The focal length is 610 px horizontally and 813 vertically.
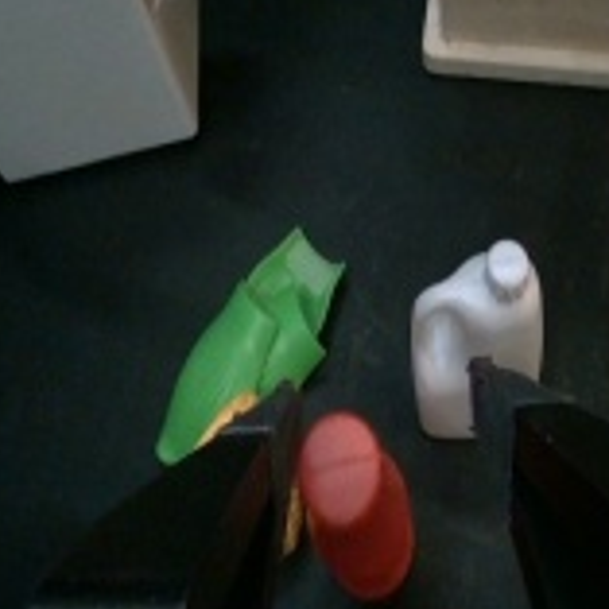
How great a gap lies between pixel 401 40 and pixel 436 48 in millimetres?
21

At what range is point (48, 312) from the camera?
0.284m

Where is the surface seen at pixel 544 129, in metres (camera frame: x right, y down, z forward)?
(0.107, -0.059, 0.261)

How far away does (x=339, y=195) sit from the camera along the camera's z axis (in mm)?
271

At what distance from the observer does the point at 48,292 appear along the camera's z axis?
28.7 cm

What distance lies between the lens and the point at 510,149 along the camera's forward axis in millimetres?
262

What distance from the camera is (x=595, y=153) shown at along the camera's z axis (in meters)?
0.252

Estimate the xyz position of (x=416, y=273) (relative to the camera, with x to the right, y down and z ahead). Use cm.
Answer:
(4.7, -1.0, 25.1)

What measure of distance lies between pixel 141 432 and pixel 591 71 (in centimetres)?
22.7

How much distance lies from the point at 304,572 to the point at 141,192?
0.499 ft

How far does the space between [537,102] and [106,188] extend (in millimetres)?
203

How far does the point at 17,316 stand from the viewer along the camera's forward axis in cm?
28.6

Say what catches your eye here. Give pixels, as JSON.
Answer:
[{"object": "ketchup bottle", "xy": [362, 506]}]

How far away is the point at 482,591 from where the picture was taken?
210mm

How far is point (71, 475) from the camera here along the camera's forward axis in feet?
0.845
